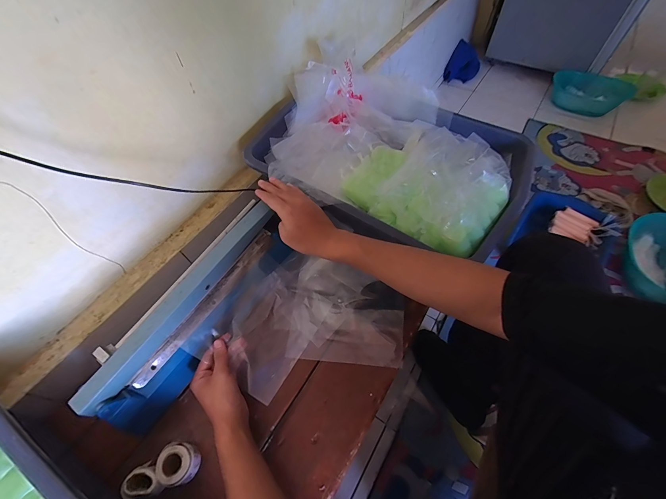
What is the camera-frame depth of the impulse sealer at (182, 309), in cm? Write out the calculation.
Edges: (265, 206), (79, 416)
True size across the view ≈ 44.7 cm
Size in the image = √((265 - 79)² + (416 - 206)²) = 281 px
Focal length ≈ 290 px
Distance = focal length × true size / size in the image = 290 × 44.7 / 281 = 46.1 cm
